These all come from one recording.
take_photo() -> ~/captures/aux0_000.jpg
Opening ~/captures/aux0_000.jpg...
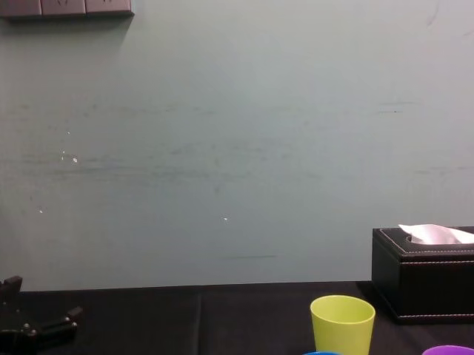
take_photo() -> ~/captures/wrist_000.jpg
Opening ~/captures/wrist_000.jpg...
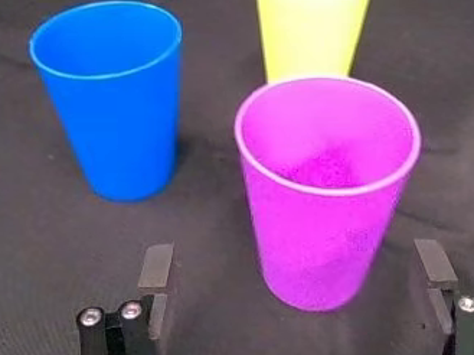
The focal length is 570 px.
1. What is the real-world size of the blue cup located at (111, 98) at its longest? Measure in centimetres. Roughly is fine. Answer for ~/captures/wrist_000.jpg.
I'd say 9 cm.
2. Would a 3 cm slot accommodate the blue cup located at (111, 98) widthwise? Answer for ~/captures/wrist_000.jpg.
Nope.
